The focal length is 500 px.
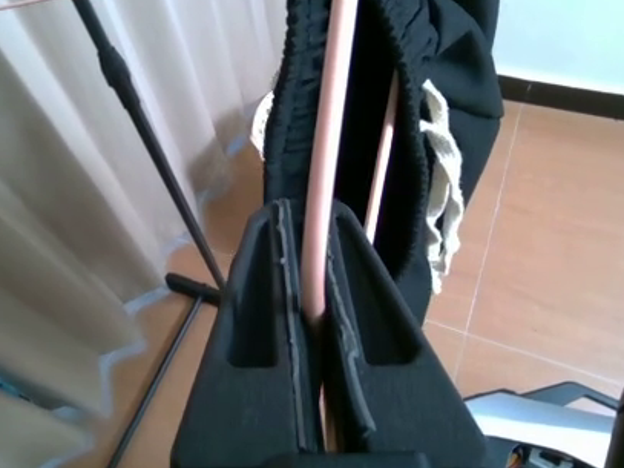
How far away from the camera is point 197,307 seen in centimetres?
134.9

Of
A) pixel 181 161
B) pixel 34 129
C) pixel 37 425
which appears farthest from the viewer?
pixel 181 161

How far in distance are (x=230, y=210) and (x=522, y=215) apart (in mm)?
845

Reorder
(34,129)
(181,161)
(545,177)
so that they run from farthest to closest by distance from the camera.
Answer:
1. (545,177)
2. (181,161)
3. (34,129)

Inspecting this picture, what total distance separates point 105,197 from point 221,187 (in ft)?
1.756

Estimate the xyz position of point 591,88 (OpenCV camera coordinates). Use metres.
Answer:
(0.843, -0.444, 1.611)

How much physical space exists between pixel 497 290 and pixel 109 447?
1.068m

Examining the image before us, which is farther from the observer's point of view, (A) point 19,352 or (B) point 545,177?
(B) point 545,177

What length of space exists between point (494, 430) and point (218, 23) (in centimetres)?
102.0

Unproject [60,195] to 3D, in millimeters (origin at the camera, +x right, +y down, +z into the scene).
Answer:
(-468, -72, 889)

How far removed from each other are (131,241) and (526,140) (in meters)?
1.235

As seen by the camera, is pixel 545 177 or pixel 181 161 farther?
pixel 545 177

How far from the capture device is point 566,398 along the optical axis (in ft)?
3.183

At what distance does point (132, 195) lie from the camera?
1.105 meters

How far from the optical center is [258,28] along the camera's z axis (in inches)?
52.08

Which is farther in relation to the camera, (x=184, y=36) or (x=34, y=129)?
(x=184, y=36)

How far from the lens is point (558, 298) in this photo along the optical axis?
4.387ft

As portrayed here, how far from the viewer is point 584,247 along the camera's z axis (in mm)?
1408

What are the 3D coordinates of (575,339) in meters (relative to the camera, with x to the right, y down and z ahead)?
(0.636, 0.258, 1.278)

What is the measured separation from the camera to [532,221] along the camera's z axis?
147.0cm

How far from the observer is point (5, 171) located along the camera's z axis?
76.3 centimetres

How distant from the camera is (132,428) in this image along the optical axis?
46.92 inches

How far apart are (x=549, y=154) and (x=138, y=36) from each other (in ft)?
4.078
